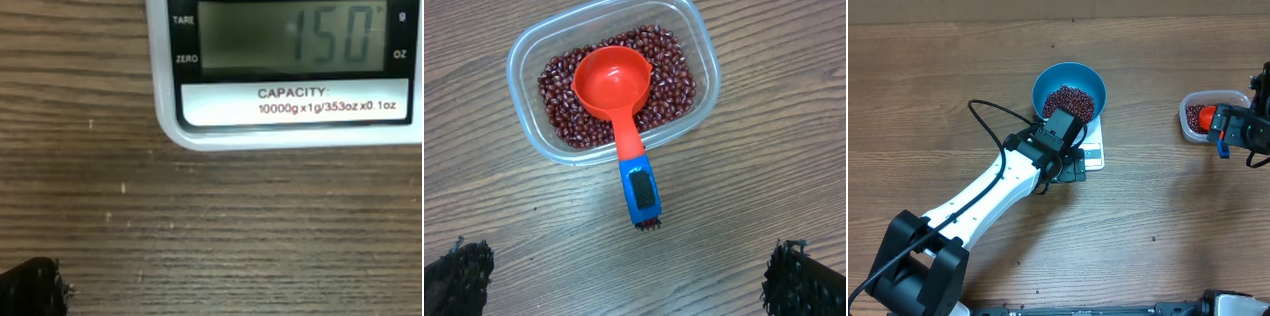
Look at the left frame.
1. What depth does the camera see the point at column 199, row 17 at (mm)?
131
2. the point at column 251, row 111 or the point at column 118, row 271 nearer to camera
point at column 251, row 111
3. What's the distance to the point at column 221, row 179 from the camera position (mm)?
163
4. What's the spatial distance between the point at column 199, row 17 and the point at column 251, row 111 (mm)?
30
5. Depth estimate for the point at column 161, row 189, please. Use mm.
165
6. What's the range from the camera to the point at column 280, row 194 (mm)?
162
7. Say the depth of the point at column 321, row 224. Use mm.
164
